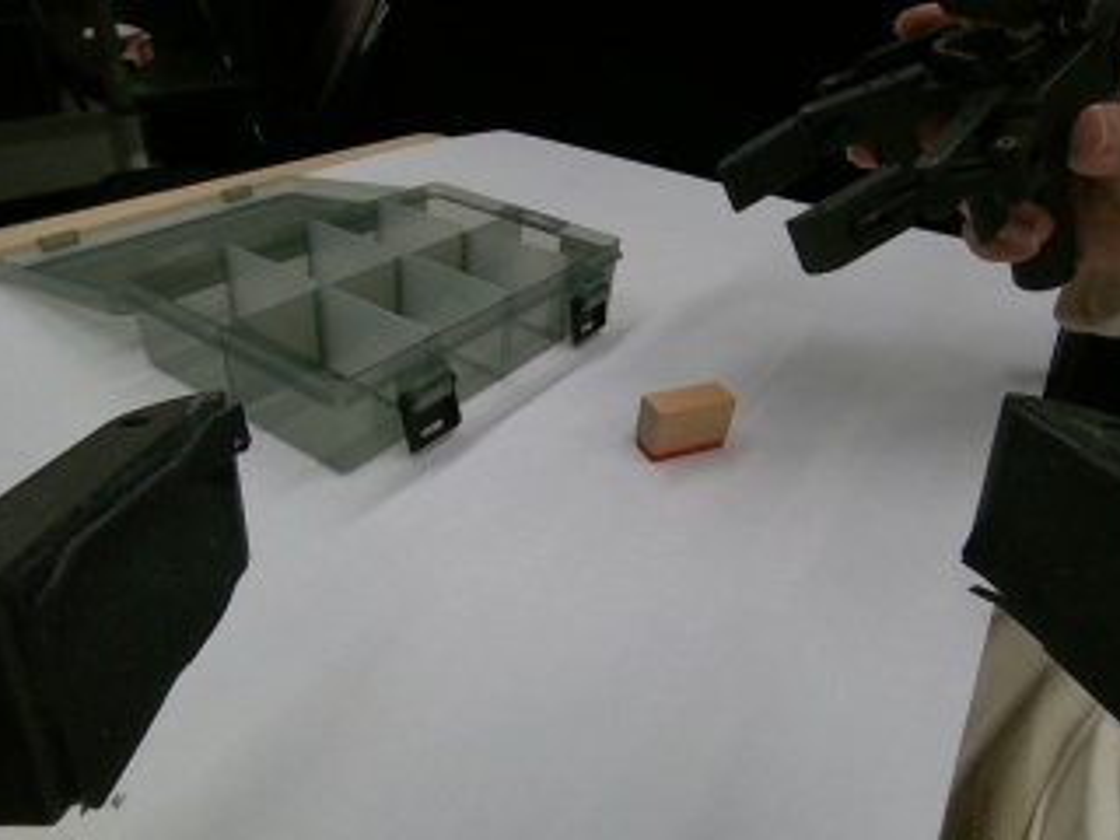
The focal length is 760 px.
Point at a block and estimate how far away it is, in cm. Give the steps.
Location: (687, 411)
Edge pixels: (639, 430), (731, 411)
Size in pixels = √((731 - 639)² + (430 - 411)²) = 94 px
True size ≈ 3.9 cm
Distance = focal length · true size / size in pixels = 760 · 3.9 / 94 = 31.5 cm
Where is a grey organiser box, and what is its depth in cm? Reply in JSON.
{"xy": [344, 302], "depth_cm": 30.8}
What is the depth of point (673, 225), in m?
0.552
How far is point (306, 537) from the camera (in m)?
0.253
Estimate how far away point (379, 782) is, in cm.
18.4
